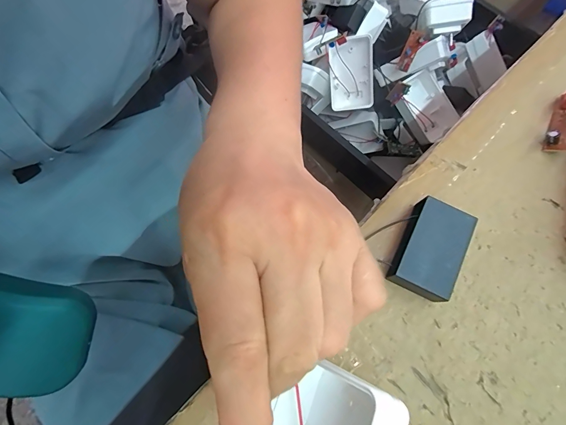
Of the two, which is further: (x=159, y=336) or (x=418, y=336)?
(x=159, y=336)

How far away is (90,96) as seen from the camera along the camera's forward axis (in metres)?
0.186

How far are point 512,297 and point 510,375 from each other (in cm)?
3.9

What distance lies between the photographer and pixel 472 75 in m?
0.464

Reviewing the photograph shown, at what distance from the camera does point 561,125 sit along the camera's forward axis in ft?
0.670

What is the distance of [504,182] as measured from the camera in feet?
0.647

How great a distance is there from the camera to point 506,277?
18.2 cm

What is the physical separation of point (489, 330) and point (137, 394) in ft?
1.123

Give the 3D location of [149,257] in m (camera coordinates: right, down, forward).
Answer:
(-0.160, 0.053, 0.378)

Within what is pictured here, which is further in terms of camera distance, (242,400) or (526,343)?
(526,343)

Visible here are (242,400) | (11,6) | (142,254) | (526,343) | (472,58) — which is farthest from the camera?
(472,58)

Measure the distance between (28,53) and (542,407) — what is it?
12.18 inches

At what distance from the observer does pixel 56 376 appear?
0.630ft

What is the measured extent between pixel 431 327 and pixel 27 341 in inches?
8.95

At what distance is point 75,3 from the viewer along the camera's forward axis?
15.4 cm

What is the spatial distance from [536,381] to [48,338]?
0.266 meters

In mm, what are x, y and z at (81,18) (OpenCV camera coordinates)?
(-101, -97, 159)

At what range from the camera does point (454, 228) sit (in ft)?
0.561

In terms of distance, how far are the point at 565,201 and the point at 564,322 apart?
0.225 ft

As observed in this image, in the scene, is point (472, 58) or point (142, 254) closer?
point (142, 254)

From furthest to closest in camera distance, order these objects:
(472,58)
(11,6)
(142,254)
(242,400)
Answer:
(472,58) > (142,254) > (11,6) > (242,400)

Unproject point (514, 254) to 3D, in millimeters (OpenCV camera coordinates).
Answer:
(129, 24, 187)

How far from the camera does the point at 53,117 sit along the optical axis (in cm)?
18.3
